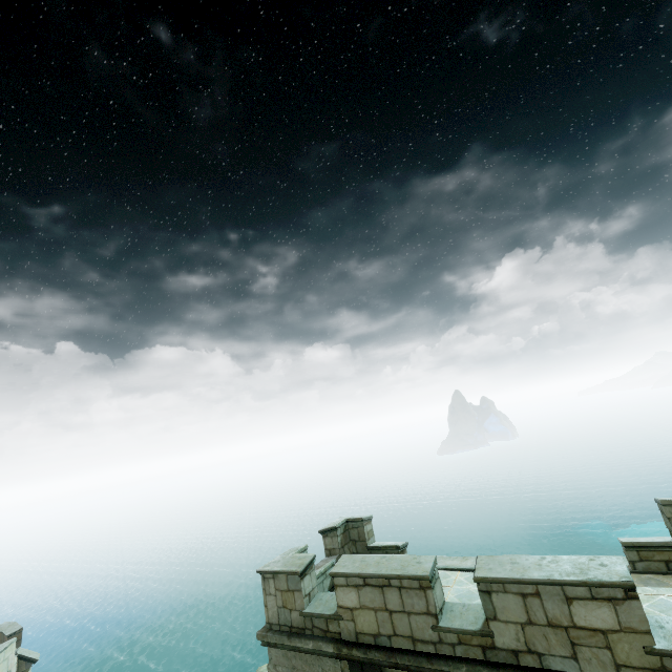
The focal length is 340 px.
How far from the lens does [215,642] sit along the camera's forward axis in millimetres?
57125

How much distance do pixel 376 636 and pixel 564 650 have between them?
10.6ft

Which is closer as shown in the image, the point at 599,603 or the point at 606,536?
the point at 599,603

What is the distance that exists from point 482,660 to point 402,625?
139 centimetres

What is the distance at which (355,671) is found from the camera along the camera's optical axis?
6.65 m

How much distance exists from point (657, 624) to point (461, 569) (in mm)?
4643

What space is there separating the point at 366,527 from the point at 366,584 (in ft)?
13.2

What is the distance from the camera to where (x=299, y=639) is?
7219 millimetres

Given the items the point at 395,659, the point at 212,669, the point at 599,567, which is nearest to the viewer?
the point at 599,567

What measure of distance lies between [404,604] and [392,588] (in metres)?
0.32

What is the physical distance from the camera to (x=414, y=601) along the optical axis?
247 inches

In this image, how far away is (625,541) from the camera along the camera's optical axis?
7.48 m

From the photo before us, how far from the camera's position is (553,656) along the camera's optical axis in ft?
16.9

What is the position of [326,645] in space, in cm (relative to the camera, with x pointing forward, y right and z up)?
(689, -20, -635)

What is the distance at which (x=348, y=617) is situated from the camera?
688 centimetres

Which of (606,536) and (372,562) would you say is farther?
(606,536)

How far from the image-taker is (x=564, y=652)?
5.09 metres

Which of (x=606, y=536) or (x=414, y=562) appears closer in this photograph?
(x=414, y=562)

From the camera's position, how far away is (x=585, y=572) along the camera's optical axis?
17.1ft

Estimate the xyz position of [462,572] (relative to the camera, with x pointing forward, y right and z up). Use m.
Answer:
(8.80, 3.32, -6.20)

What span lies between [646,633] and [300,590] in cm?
609

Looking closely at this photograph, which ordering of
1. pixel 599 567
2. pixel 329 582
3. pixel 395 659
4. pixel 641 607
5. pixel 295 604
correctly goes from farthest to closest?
pixel 329 582 > pixel 295 604 > pixel 395 659 > pixel 599 567 > pixel 641 607

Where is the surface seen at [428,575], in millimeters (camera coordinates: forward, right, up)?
(6176, 1708, -4410)
